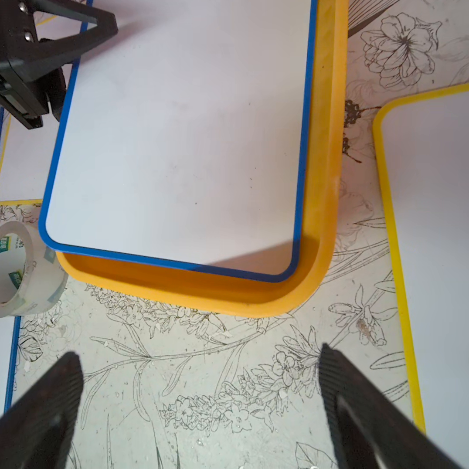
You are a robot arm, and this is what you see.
If this photo were placed immediately to the right of another photo, would the tape roll near (x=33, y=295) be closer to the join than to this photo's outer edge?
A. no
B. yes
-> B
If the wrist camera were remounted upside down, on which side of the gripper would the tape roll near (x=33, y=295) show up in its photos, left or right?
A. right
B. left
-> A
